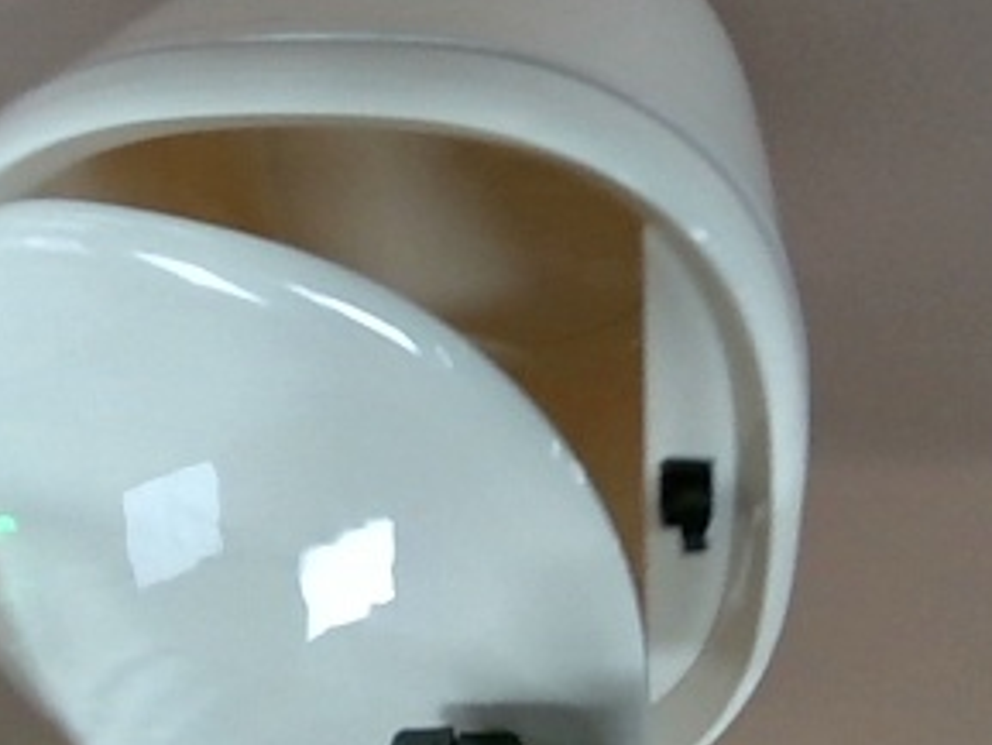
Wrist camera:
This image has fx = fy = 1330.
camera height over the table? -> 287 millimetres
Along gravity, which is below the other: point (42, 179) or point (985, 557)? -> Point (985, 557)
